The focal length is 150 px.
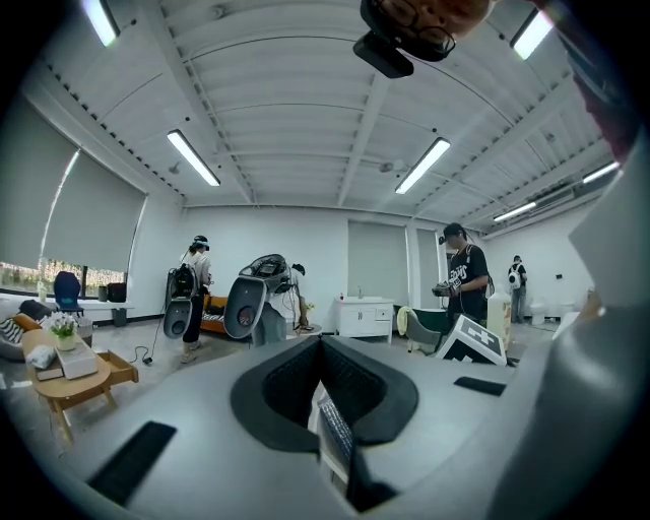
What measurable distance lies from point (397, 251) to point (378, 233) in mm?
623

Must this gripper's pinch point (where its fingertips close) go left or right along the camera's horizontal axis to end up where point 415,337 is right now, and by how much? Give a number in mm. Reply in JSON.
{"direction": "right", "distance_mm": 834}

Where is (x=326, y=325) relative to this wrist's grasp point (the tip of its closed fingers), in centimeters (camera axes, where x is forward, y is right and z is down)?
(271.7, 6.0, 120.3)

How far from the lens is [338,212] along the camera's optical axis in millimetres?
3238

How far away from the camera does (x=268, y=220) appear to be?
3.048 m

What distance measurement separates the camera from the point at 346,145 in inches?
68.67

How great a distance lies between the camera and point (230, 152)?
1671mm

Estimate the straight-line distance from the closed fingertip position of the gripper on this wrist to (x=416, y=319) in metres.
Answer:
1.459

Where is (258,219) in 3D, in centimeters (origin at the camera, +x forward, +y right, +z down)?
(302.7, -135.6, -86.0)

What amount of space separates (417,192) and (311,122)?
2.376 m

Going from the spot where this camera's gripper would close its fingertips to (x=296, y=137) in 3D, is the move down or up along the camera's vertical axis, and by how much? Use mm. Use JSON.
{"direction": "up", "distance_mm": 1623}

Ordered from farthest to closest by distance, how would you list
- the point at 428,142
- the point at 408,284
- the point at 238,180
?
the point at 408,284
the point at 238,180
the point at 428,142

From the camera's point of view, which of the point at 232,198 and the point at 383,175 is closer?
the point at 383,175

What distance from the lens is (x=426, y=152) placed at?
1.389 metres

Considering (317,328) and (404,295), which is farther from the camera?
(404,295)

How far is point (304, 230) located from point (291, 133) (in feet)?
5.918

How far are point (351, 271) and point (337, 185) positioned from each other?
1.710 metres

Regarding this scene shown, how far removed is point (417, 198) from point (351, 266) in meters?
2.056

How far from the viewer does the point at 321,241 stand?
10.169 ft

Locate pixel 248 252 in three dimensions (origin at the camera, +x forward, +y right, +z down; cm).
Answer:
(291.3, -150.7, -16.8)

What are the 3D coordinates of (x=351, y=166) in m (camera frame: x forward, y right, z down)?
(1.941, 0.408, -1.338)

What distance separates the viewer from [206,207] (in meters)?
2.926

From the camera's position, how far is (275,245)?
2.990 metres

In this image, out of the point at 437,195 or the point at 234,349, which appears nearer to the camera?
the point at 234,349

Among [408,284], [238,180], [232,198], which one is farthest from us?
[408,284]

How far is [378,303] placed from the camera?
2575mm

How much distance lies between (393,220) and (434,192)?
110.6 centimetres
